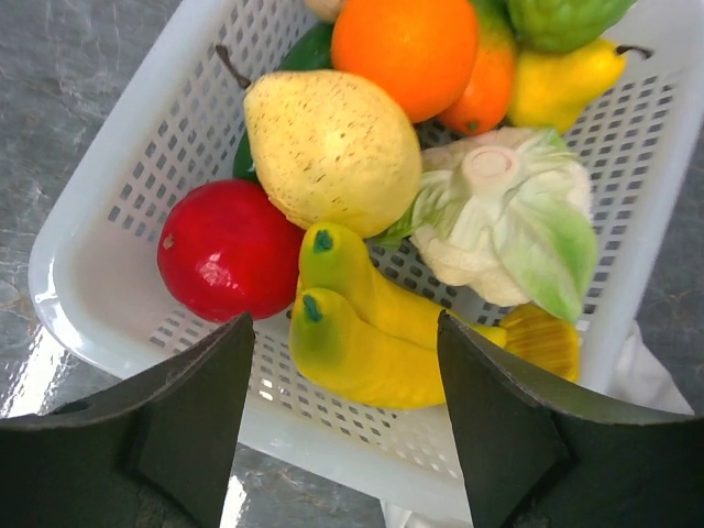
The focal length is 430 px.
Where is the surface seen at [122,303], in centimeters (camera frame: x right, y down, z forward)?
(-9.5, 1.6, 17.9)

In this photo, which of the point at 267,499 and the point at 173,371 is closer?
the point at 173,371

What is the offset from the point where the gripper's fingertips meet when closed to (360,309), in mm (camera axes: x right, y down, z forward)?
(6, -1, 43)

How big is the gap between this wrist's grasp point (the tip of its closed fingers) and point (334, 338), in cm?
1.1

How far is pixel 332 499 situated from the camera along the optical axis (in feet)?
0.939

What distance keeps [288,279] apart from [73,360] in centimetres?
14.3

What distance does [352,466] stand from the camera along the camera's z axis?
184 mm

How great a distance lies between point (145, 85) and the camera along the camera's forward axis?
0.547 ft

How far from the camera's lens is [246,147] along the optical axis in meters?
0.247

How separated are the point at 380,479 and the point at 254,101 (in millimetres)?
172

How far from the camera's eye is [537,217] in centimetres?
22.4

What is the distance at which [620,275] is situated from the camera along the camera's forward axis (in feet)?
0.774

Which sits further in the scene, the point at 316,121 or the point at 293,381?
the point at 293,381

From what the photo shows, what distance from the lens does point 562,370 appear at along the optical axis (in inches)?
8.69

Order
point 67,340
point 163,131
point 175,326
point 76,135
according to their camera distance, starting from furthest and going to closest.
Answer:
point 76,135 > point 175,326 > point 163,131 > point 67,340

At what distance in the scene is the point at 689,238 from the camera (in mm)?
392

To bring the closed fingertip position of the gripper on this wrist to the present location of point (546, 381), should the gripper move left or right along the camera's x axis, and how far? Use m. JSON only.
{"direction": "right", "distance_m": 0.042}

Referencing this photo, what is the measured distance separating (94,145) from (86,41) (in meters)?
0.146

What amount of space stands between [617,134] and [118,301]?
310 millimetres

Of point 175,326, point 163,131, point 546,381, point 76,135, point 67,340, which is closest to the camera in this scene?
point 546,381

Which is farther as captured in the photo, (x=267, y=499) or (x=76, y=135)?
(x=267, y=499)

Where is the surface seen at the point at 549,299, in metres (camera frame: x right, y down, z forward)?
(0.105, 0.018, 0.225)

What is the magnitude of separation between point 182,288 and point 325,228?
8.2 centimetres

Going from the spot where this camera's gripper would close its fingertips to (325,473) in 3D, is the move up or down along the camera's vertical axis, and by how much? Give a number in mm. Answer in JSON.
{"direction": "down", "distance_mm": 67}

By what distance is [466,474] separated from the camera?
0.360 ft

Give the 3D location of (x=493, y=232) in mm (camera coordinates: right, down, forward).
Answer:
(76, -17, 229)

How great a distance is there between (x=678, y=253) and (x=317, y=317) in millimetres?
394
